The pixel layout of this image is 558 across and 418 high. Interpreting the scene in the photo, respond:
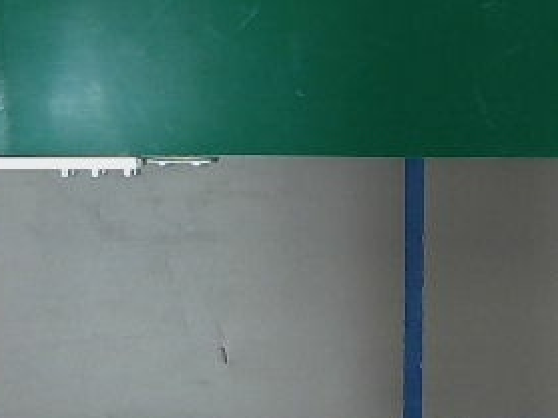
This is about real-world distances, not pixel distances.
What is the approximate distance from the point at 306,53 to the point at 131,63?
78 millimetres

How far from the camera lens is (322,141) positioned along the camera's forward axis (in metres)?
0.415

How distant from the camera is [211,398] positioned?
1.692 feet

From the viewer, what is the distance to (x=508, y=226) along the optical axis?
1.625 feet

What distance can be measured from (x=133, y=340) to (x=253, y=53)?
185 millimetres

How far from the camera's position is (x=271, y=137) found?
16.35 inches

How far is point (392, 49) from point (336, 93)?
0.104ft

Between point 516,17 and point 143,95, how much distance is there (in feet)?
0.558

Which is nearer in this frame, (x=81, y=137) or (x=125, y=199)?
(x=81, y=137)

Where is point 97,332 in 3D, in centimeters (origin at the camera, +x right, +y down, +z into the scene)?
(-9.8, 6.6, 51.0)

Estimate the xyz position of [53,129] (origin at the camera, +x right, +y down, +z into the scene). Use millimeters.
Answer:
(-101, -36, 417)

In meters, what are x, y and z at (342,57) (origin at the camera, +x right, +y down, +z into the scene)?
(0.028, -0.068, 0.410)

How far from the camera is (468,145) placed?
41.4cm

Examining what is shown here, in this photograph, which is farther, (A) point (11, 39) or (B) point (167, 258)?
(B) point (167, 258)

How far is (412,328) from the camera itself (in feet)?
1.662

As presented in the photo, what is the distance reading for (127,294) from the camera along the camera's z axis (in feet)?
1.659

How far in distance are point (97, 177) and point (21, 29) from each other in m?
0.106

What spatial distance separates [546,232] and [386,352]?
10.8cm

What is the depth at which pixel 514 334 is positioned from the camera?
0.506 metres

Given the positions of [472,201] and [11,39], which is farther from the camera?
[472,201]

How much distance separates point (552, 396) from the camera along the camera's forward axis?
512mm
